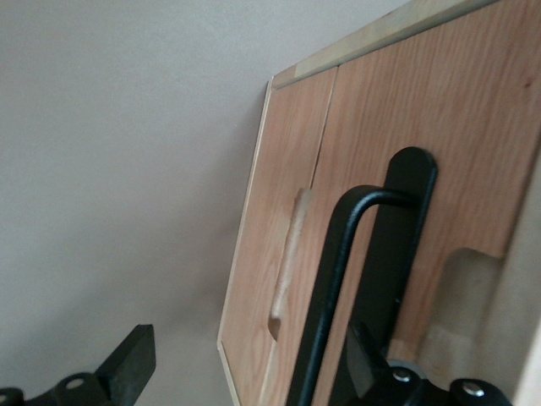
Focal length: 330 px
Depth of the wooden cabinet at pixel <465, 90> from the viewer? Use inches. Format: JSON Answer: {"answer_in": 5.2}
